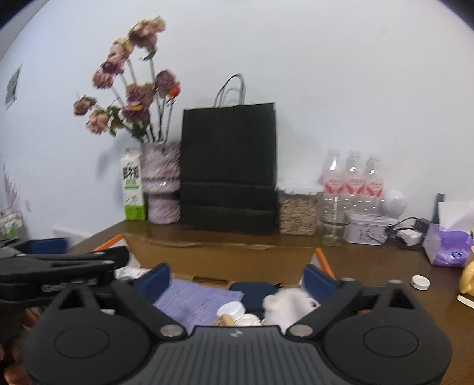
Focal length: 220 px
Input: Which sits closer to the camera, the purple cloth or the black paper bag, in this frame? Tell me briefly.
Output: The purple cloth sits closer.
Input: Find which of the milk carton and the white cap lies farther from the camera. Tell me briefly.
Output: The milk carton is deeper.
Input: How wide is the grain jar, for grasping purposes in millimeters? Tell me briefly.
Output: About 94mm, judging by the image.
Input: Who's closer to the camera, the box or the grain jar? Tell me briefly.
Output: The box is closer to the camera.
